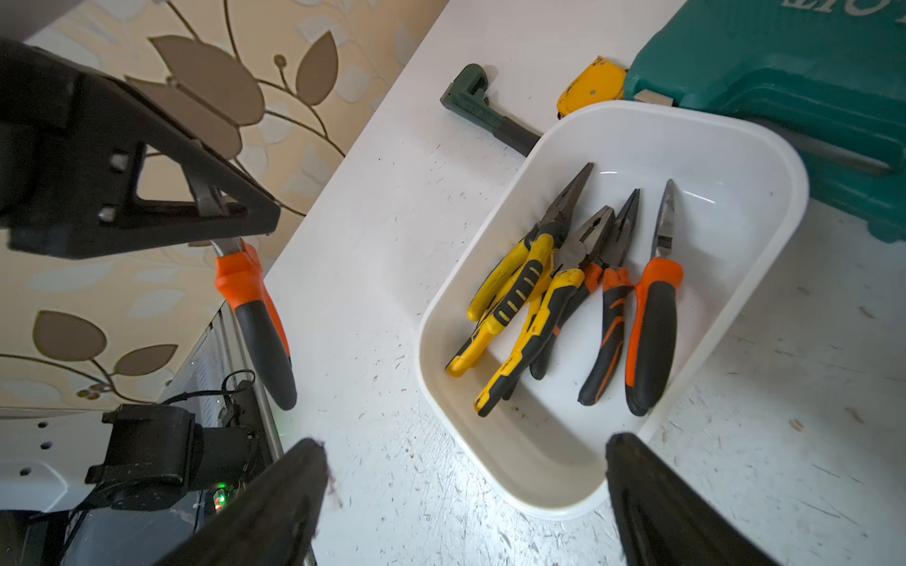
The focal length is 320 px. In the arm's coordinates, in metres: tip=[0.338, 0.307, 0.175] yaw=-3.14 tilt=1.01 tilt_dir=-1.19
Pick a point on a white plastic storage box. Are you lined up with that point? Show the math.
White plastic storage box: pixel (539, 495)
Going straight down, the gripper lands at: (578, 446)
Offset right in the picture: about -0.016 m
Offset up in the picture: about -0.024 m
Picture right, in the arm's axes = (cos(yaw), sin(yaw)) = (cos(-3.14), sin(-3.14)) = (-1.000, -0.002)
Picture up, in the arm's axes = (-sin(yaw), cos(yaw)) = (0.002, -1.000)
Move = offset right * picture right + offset up * picture up = -0.016 * (-1.000, -0.002) + (-0.024) * (0.002, -1.000) = (0.016, 0.024) m
Target = tip + move = (0.338, 0.307) + (0.016, 0.024) = (0.354, 0.331) m
Distance to move = sqrt(0.016^2 + 0.024^2) = 0.029 m
Lined up (within 0.02 m)? 0.029 >= 0.02, so no
